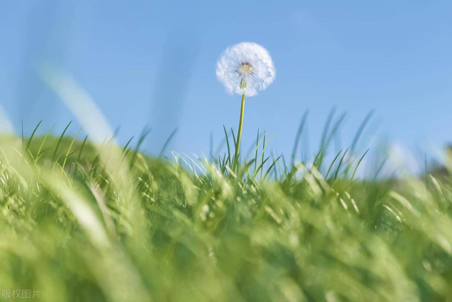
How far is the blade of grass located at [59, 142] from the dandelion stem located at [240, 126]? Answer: Straight line: 6.3 inches.
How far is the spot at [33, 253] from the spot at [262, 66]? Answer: Straight line: 14.6 inches.
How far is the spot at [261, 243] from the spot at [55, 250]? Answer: Straight line: 4.1 inches.
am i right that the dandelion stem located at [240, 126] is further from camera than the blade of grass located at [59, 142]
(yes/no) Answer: Yes
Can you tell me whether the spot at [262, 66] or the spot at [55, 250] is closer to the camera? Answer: Going with the spot at [55, 250].
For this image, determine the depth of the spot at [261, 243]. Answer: Its depth is about 13.2 inches.
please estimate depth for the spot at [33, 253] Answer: Close to 13.1 inches.
